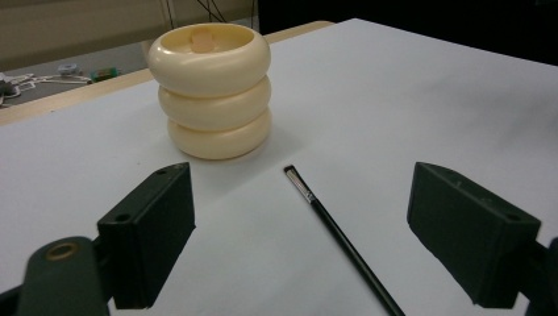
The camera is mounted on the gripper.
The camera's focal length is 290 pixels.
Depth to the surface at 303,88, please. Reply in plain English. As far as I can tell, the surface at 303,88 is 38.4 centimeters from the camera.
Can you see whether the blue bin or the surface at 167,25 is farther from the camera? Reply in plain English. I can't see the blue bin here.
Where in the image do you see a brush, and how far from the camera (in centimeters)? 336,231, 20.6 centimeters
